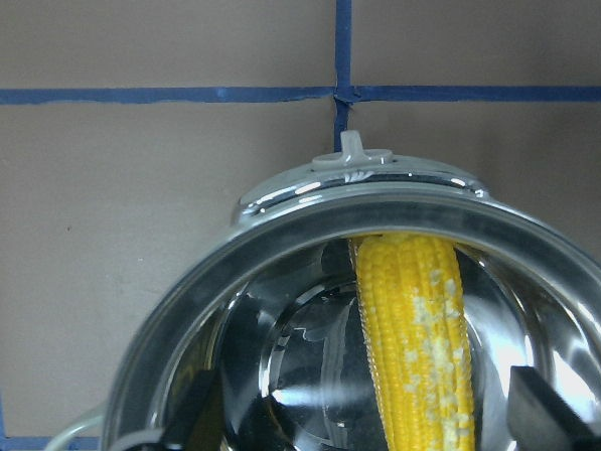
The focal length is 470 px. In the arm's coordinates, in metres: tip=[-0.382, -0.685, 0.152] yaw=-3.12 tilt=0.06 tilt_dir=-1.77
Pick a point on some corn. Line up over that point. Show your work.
Corn: pixel (410, 292)
Spot straight below the gripper: (345, 299)
Error right in the picture ≈ 0.029 m
Error up in the picture ≈ 0.015 m
Picture right, in the arm's axes = (cos(yaw), sin(yaw)) = (cos(-3.12), sin(-3.12)) = (-1.000, -0.022)
Picture up, in the arm's axes = (-sin(yaw), cos(yaw)) = (0.022, -1.000)
Move = error right × picture right + error up × picture up = 0.029 × (-1.000, -0.022) + 0.015 × (0.022, -1.000) = (-0.029, -0.016) m
New position = tip + move = (-0.382, -0.685) + (-0.029, -0.016) = (-0.411, -0.701) m
Length of the move = √((-0.029)² + (-0.016)²) = 0.033 m
Already lined up (within 0.02 m)? 0.033 ≥ 0.02, so no
